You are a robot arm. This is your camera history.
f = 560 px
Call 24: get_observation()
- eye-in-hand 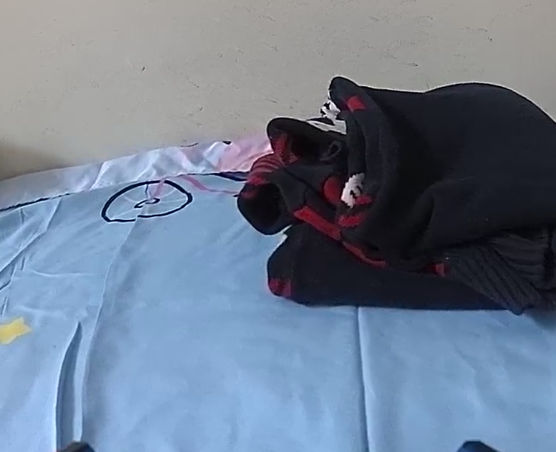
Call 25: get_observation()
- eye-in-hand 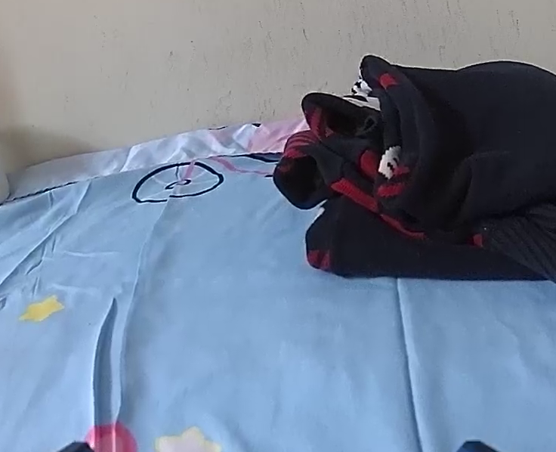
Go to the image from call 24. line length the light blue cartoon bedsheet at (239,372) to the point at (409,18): 0.371 m
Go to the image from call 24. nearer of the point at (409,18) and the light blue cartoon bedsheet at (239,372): The light blue cartoon bedsheet at (239,372)
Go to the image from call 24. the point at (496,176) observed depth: 0.284 m
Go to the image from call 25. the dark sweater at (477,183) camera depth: 0.270 m
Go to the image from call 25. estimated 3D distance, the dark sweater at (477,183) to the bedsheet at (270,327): 0.125 m
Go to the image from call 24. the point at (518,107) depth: 0.336 m
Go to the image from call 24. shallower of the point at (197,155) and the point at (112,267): The point at (112,267)
